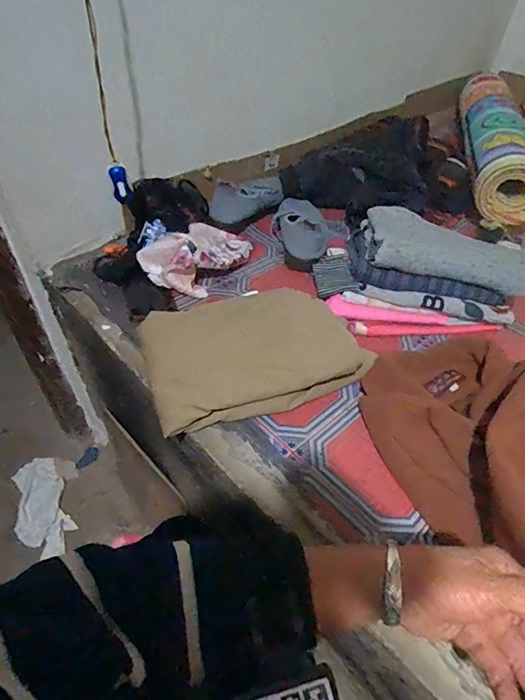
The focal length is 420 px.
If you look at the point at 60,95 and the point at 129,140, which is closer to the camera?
the point at 60,95

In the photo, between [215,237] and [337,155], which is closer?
[215,237]

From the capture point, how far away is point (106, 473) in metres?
1.160

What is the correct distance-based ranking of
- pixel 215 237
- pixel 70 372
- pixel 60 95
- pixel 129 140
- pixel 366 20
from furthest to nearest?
pixel 366 20 → pixel 70 372 → pixel 215 237 → pixel 129 140 → pixel 60 95

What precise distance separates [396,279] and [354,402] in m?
0.235

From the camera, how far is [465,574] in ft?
0.920

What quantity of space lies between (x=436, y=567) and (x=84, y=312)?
0.646m

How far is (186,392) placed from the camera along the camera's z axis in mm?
566

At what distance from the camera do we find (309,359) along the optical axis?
59.3 centimetres

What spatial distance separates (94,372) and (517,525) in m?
0.894

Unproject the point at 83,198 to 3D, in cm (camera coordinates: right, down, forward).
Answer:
(-37.1, -31.5, 87.9)

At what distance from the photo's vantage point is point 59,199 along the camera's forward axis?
0.845 metres

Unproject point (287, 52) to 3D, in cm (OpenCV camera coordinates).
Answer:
(7.4, -87.9, 125.1)

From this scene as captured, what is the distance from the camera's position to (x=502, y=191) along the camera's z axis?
0.926 metres

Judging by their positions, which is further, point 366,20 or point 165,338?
point 366,20

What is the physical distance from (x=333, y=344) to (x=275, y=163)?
24.32 inches

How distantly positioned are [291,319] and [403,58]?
149.0 cm

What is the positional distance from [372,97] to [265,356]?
1506mm

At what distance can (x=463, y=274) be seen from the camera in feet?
2.298

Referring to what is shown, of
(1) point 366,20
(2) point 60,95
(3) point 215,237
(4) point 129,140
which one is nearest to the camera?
(2) point 60,95

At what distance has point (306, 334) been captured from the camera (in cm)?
61.1

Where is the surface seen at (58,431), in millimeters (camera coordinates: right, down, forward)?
(-559, 222, 1158)

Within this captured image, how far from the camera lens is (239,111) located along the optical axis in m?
1.136
